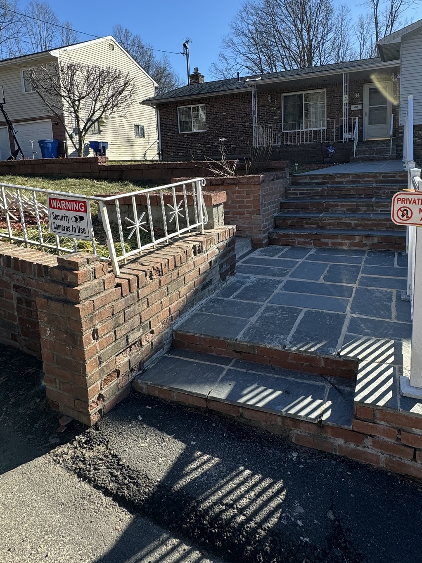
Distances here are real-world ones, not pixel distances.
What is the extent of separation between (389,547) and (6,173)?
967 centimetres

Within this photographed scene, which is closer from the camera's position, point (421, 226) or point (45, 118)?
point (421, 226)

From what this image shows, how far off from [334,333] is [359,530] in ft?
3.91

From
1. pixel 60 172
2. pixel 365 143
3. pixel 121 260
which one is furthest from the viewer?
pixel 365 143

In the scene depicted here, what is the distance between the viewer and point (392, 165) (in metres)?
7.47

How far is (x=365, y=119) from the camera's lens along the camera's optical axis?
11.1m

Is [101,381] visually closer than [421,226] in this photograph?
No

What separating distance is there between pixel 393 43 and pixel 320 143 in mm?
3313

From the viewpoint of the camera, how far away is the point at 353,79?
10.8 meters

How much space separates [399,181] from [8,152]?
59.1 feet

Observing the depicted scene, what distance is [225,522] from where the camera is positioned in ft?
6.25

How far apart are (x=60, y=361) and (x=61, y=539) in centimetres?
87

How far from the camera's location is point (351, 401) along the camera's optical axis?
226 centimetres

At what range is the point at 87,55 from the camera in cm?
1662

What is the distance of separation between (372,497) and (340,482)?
0.15 meters

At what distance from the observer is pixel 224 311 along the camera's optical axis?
324cm

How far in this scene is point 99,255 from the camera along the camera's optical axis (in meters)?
2.75

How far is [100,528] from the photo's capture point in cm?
198

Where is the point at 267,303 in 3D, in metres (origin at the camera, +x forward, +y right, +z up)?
(3.34, 0.49, -0.15)

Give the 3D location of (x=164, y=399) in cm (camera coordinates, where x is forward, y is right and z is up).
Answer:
(267, -29, -73)

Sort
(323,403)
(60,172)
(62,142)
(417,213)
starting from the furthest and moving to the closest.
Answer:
1. (62,142)
2. (60,172)
3. (323,403)
4. (417,213)

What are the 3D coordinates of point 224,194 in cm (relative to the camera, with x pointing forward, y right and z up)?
(376, 14, 90)

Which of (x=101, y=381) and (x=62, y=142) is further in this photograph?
(x=62, y=142)
